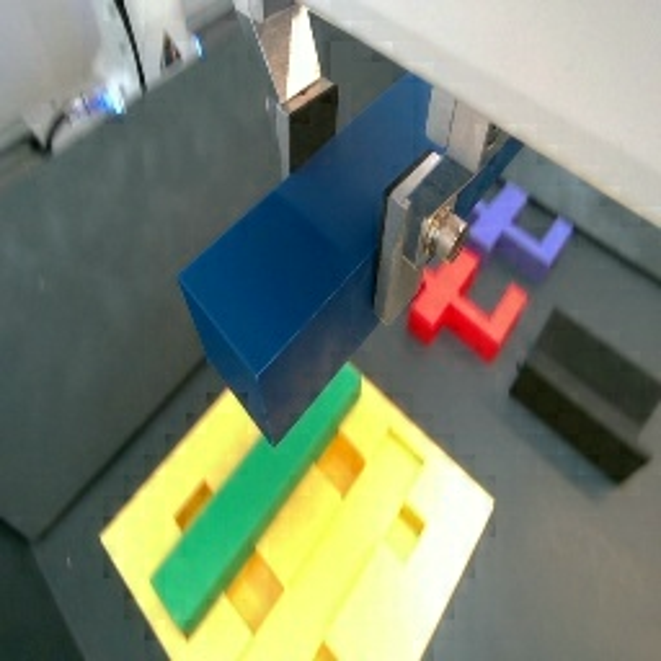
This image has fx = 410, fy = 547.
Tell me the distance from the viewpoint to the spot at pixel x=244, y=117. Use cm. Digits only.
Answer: 47.0
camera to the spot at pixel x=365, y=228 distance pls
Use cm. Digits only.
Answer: 14.2
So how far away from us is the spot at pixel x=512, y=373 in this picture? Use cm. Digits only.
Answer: 45.0
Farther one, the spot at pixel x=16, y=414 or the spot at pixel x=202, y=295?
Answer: spot at pixel x=16, y=414
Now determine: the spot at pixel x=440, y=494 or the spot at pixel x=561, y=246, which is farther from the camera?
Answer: spot at pixel x=561, y=246
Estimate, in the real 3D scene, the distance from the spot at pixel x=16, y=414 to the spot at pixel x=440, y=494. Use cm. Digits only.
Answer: 37.5
